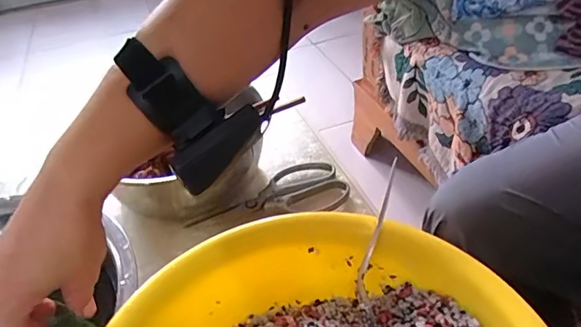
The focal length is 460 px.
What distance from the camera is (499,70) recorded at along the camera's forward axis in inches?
33.67

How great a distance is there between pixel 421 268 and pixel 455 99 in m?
0.558

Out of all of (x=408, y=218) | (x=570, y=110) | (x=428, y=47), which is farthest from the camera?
(x=408, y=218)

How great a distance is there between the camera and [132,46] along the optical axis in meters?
0.304

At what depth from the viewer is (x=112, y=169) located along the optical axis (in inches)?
11.80

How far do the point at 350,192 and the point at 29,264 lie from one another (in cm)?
39.3

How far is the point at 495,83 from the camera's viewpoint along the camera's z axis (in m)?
0.811

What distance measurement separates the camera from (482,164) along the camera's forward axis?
0.532m

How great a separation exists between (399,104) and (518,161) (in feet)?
1.754

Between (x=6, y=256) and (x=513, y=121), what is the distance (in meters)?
0.727

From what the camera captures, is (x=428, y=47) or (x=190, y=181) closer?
(x=190, y=181)

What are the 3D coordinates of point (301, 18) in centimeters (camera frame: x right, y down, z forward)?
(0.8, -10.2, 33.0)

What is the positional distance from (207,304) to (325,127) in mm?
1108

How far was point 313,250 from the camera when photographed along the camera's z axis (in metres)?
0.414

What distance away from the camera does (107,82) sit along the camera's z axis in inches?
11.58

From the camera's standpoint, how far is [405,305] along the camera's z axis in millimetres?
379

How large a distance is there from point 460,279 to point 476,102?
543mm

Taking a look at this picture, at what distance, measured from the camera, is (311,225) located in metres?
0.412

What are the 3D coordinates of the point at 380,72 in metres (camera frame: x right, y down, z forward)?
(0.221, -0.223, 1.141)

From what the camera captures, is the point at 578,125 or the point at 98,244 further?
the point at 578,125

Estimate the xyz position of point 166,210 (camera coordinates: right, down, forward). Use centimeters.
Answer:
(-14.9, 5.6, 55.9)

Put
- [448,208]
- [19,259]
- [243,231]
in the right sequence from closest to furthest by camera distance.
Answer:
1. [19,259]
2. [243,231]
3. [448,208]

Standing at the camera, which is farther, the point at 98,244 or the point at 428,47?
the point at 428,47
